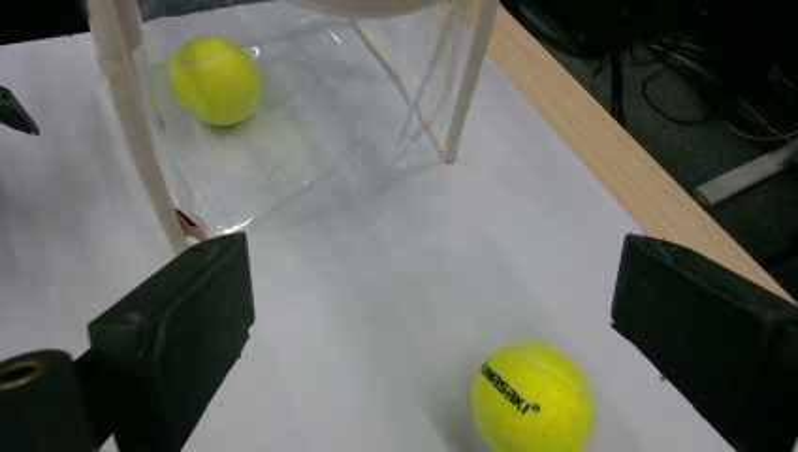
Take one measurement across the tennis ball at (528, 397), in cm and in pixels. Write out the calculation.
Real size: about 6.2 cm
Endpoints: (471, 397), (590, 397)
Size in pixels = 590 - 471 = 119 px
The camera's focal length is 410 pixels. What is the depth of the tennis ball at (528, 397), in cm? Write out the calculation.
Depth = focal length * real size / size in pixels = 410 * 6.2 / 119 = 21.4 cm
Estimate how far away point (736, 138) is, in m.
1.366
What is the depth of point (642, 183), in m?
0.396
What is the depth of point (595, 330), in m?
0.296
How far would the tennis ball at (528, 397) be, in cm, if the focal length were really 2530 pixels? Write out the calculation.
Depth = focal length * real size / size in pixels = 2530 * 6.2 / 119 = 131.8 cm
